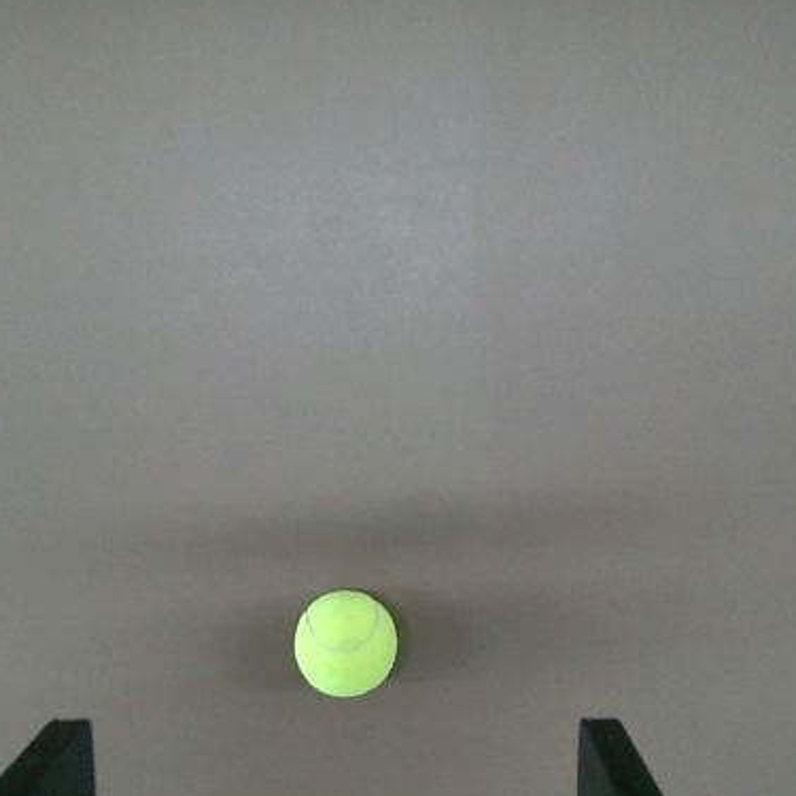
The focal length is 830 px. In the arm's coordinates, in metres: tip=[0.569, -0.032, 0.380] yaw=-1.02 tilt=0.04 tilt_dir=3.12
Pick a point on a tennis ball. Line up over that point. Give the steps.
Tennis ball: pixel (344, 642)
Going straight down, the gripper lands at: (388, 449)
Error right in the image ≈ -0.027 m
Error up in the image ≈ -0.108 m
Image right, in the arm's axes = (cos(yaw), sin(yaw)) = (cos(-1.02), sin(-1.02)) = (0.523, -0.852)
Image up, in the arm's axes = (-sin(yaw), cos(yaw)) = (0.852, 0.523)
Move = error right × image right + error up × image up = -0.027 × (0.523, -0.852) + (-0.108) × (0.852, 0.523) = (-0.106, -0.033) m
New position = tip + move = (0.569, -0.032) + (-0.106, -0.033) = (0.463, -0.065) m
Length of the move = √((-0.106)² + (-0.033)²) = 0.111 m
Lined up to begin with (within 0.02 m)? 0.111 ≥ 0.02, so no
